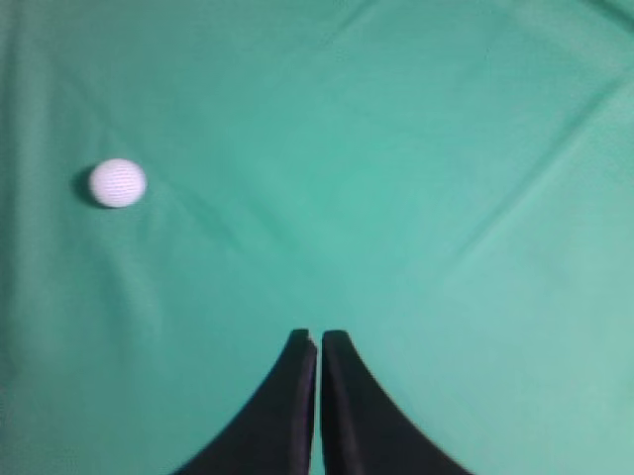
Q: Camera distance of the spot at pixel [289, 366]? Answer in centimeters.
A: 9.4
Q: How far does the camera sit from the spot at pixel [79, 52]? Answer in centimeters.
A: 49.8
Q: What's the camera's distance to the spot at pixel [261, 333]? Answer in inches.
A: 16.1
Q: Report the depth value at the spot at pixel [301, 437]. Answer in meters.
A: 0.074
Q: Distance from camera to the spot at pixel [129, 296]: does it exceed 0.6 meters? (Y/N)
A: N.
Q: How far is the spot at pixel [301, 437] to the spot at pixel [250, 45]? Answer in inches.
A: 18.7
